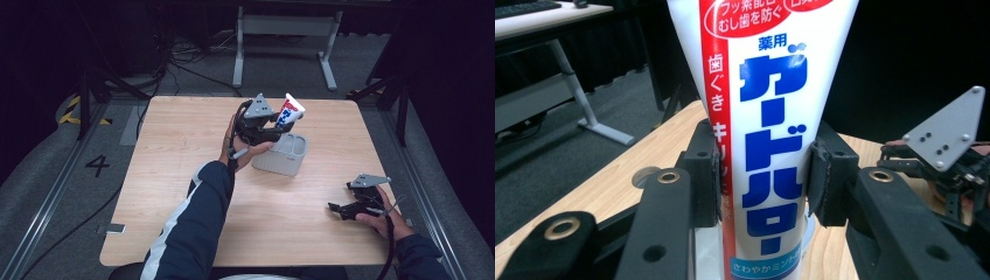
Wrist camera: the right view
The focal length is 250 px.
How far do you reckon the spot at pixel (829,28) is from the tube at (769,122)? Tell me briefly. -> Looks like 3.4 centimetres.
What's the range from the camera to the spot at pixel (809,66)? Answer in a sentence. -> The depth is 7.9 centimetres.
what's the real distance the spot at pixel (809,66) to the spot at pixel (844,153)
Tell me briefly. -> Roughly 3.0 centimetres.
Please tell me the depth of the tube at (769,122) as seen from the camera. Answer in a sentence. -> I'd say 8.4 centimetres.
